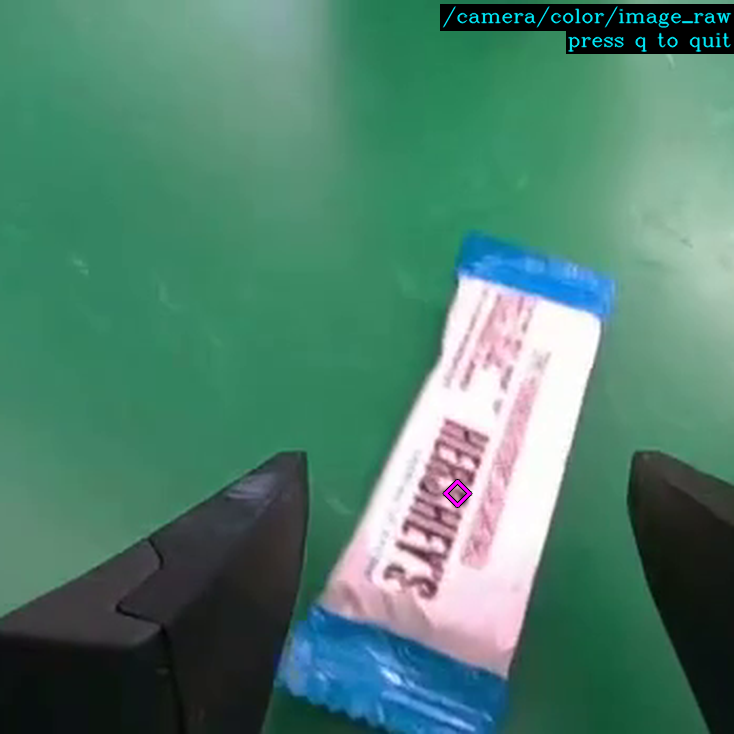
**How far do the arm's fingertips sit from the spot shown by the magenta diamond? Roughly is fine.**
12 millimetres.

